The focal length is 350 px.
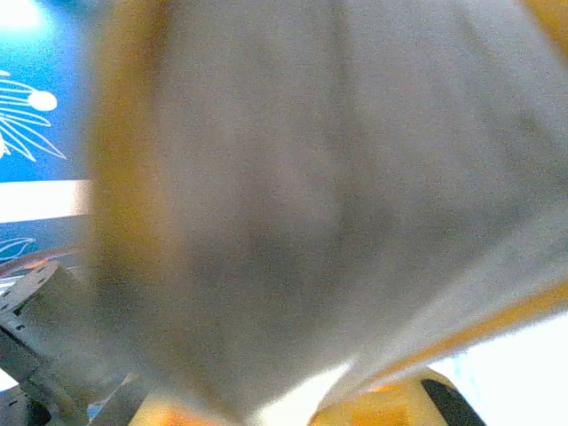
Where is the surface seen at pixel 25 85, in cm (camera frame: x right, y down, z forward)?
(-36.1, -17.9, 48.4)

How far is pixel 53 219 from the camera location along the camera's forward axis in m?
0.742

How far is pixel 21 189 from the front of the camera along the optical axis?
63.8 centimetres

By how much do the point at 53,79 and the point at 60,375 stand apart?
42.1cm

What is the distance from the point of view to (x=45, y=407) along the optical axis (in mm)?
263

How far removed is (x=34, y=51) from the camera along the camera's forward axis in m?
0.454

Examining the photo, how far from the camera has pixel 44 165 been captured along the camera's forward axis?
24.18 inches

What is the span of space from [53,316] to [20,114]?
0.413m

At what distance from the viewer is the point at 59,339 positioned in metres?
0.258

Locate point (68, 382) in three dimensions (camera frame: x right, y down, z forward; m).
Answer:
(-0.164, 0.130, 0.265)

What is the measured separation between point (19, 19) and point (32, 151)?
0.753ft

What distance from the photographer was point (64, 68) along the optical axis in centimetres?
48.7

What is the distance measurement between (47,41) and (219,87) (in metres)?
0.462

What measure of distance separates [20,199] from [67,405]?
1.795 ft

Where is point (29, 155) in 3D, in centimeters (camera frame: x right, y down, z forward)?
(-42.8, -9.7, 58.4)

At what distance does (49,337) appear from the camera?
255mm

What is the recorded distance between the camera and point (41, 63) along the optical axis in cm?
47.0
